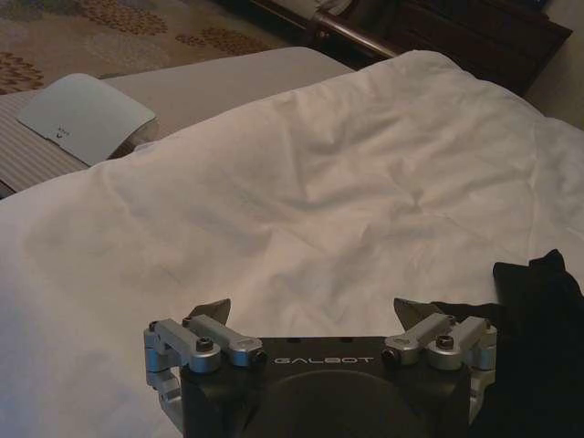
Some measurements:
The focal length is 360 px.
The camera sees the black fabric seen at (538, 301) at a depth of 14.5 inches.
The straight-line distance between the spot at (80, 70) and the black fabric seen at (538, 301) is 77.1 inches.
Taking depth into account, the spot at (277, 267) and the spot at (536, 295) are 10.7 inches apart.
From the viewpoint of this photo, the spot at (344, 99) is 25.8 inches away.
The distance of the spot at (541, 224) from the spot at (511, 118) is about 23.0 inches.
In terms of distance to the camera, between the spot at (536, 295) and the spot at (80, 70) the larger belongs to the spot at (80, 70).
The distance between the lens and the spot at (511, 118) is 40.6 inches.
